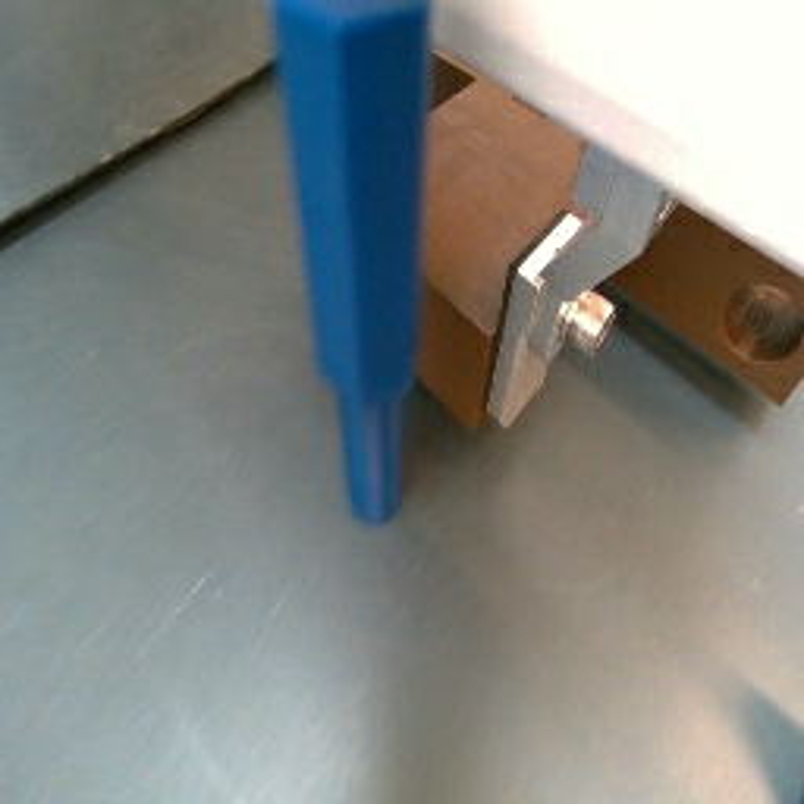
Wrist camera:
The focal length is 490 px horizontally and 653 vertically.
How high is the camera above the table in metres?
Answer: 0.12m
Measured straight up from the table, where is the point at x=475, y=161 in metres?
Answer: 0.04m
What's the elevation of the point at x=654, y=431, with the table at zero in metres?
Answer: 0.00m
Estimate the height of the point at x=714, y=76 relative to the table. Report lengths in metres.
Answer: 0.10m
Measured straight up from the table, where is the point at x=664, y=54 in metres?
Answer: 0.10m
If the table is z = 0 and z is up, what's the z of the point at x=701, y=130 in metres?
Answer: 0.09m
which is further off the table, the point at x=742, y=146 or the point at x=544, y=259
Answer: The point at x=742, y=146
